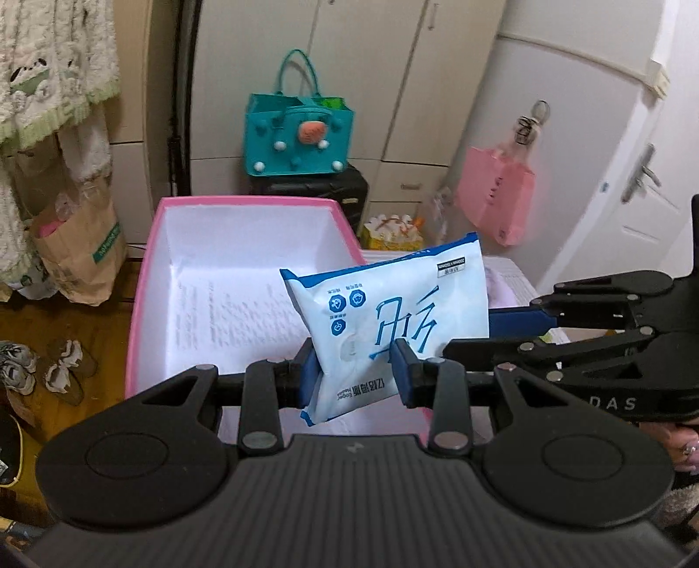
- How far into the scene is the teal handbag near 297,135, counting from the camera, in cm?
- Looks like 81.3 cm.
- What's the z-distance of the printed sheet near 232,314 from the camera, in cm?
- I'd estimate 35.4 cm.
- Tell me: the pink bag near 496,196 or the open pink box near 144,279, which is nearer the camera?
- Looks like the open pink box.
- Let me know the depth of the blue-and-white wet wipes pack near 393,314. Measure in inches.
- The camera is 6.0 in from the blue-and-white wet wipes pack near 393,314.
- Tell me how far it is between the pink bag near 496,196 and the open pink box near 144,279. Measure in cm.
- It comes to 105.8 cm.
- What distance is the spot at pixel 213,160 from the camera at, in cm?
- Somewhere near 94.4 cm.
